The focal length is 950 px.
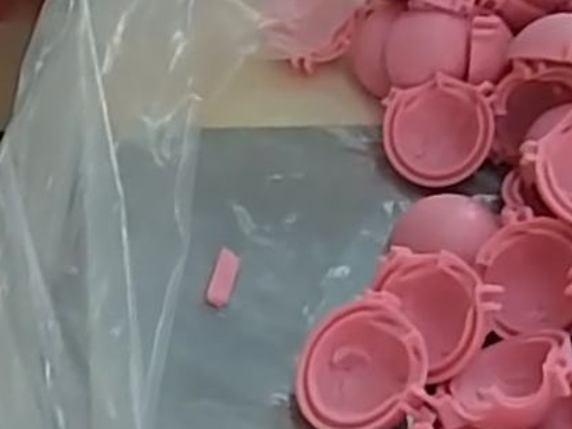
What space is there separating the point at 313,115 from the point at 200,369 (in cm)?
9.1

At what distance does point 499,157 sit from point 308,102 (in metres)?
0.058

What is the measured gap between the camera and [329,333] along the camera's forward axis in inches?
8.19

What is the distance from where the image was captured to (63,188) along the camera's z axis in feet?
0.730

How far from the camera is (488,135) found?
0.807ft

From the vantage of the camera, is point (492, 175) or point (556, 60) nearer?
point (556, 60)

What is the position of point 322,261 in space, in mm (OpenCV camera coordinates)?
(9, 12, 238)

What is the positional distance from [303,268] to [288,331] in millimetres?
20

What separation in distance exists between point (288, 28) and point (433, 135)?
53 mm

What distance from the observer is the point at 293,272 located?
0.772 ft

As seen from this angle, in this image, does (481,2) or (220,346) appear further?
(481,2)

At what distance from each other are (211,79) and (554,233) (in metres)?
0.101

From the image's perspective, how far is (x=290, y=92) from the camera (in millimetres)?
277

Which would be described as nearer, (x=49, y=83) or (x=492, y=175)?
(x=49, y=83)

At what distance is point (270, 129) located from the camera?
26.9 centimetres

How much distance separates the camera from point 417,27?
0.262 meters

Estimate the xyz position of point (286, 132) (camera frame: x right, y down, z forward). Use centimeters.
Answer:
(0.0, -2.3, 26.9)

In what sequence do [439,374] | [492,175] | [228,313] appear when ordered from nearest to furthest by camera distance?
[439,374]
[228,313]
[492,175]

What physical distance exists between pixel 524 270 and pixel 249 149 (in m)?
0.084

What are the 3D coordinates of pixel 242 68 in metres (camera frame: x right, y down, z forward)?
(-0.012, -0.040, 0.262)

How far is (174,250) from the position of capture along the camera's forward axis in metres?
0.220

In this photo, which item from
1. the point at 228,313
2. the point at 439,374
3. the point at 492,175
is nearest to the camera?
the point at 439,374

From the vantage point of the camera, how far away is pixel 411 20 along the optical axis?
10.36 inches
